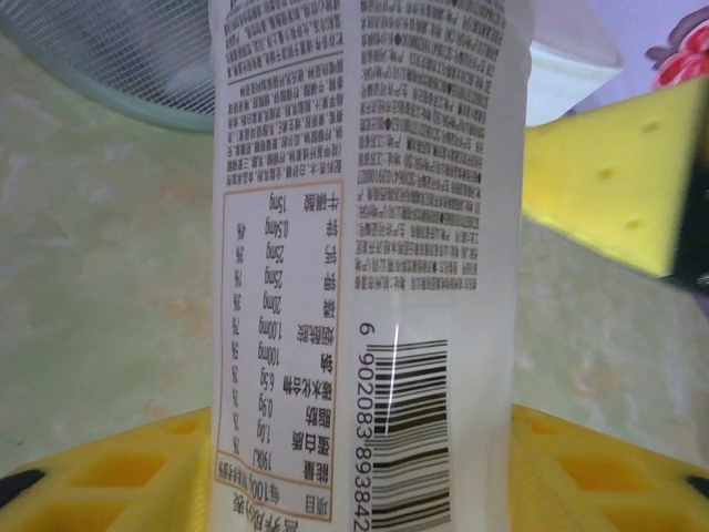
Need the closer of the spot at column 133, row 210 and the spot at column 72, row 374 to the camera. Tell me briefly. The spot at column 72, row 374.
Give me the direct distance from the spot at column 404, row 440 to the spot at column 133, row 210. Measure in cm. Tell me briefly. They're about 20.7 cm apart.
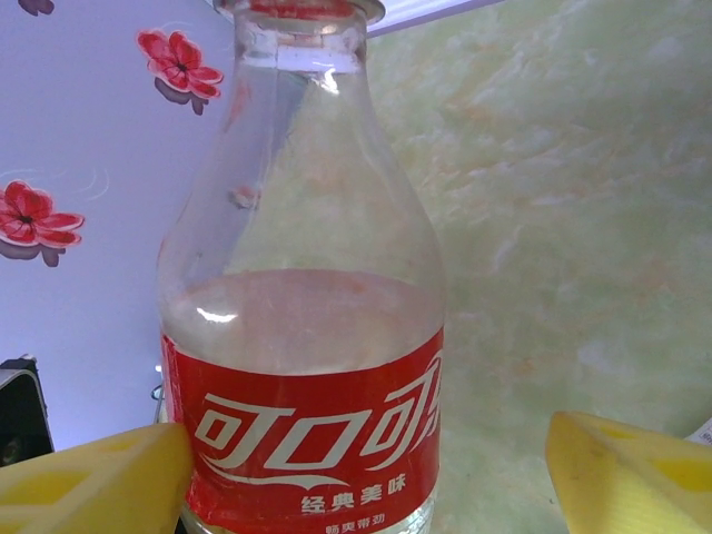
Need the closer of the spot at column 388, row 463 and the spot at column 544, row 428 to the camera. Tell me briefly. The spot at column 388, row 463.
Give me the direct distance from the spot at column 304, row 215 to the spot at column 31, row 356. Measure in cm. Tell me briefly. They're about 60.0 cm apart.
